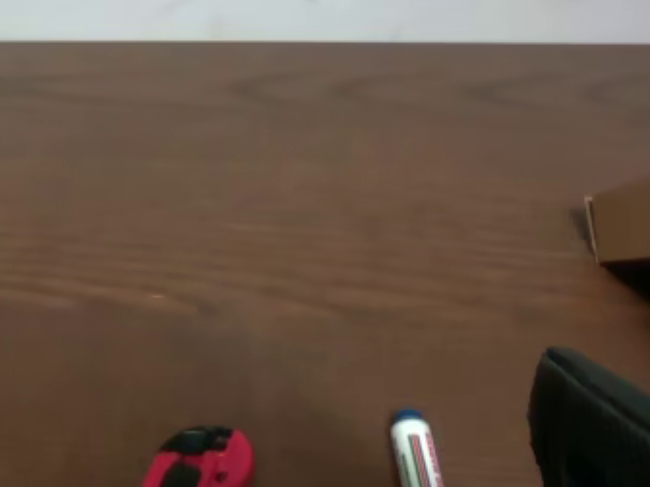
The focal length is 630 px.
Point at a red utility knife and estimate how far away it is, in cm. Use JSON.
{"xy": [200, 472], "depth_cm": 24.0}
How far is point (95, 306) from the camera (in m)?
0.328
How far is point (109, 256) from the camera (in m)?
0.361
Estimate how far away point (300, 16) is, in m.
0.579
